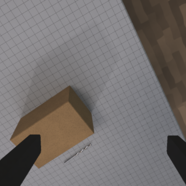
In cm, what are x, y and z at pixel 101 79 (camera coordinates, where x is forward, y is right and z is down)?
(32.4, 1.3, -2.0)

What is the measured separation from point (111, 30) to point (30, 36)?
0.106 metres

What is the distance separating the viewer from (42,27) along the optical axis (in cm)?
29.5

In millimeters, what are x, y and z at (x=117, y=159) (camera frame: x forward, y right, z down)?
(376, 41, 111)

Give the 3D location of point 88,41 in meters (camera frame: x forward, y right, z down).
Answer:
(0.304, -0.006, -0.070)

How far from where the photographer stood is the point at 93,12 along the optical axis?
0.958ft

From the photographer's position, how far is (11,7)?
0.931ft

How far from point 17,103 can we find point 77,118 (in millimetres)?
105

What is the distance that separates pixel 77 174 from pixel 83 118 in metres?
0.145

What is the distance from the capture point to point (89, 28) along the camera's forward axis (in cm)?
29.9

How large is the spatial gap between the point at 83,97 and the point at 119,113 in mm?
61

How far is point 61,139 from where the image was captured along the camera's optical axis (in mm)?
286

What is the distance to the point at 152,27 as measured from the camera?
0.950 m

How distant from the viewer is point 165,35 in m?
0.967

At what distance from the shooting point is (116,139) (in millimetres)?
362

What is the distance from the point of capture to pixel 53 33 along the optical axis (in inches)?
11.73
